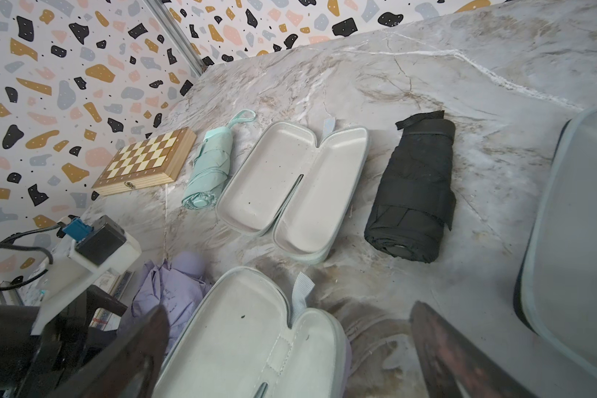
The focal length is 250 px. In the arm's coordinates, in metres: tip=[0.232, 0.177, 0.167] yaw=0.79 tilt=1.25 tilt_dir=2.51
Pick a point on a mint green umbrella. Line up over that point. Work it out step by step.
Mint green umbrella: at (212, 164)
Spot straight below the gripper: (372, 373)
Gap right in the picture ≈ -0.193 m
Gap up in the picture ≈ 0.260 m
Picture right, in the arm's axes = (cos(yaw), sin(yaw)) = (cos(0.79), sin(0.79)) = (0.704, 0.710)
Picture up, in the arm's axes = (-sin(yaw), cos(yaw)) = (-0.710, 0.704)
Move = gap right · picture right + gap up · picture up = -0.193 · (0.704, 0.710) + 0.260 · (-0.710, 0.704) = (-0.320, 0.046) m
Target = tip + move = (0.232, 0.177) + (-0.320, 0.046) = (-0.088, 0.223) m
Distance to move = √((-0.320)² + 0.046²) = 0.323 m
Already lined up (within 0.02 m)? 0.323 ≥ 0.02, so no
